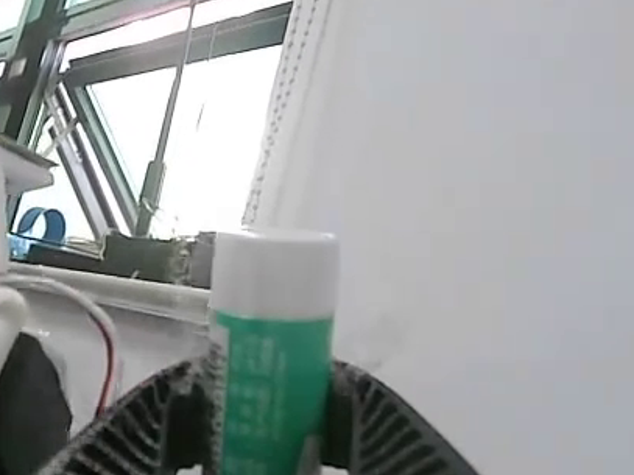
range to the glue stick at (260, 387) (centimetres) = 11.8
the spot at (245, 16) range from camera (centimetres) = 106.4
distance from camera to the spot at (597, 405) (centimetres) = 40.2
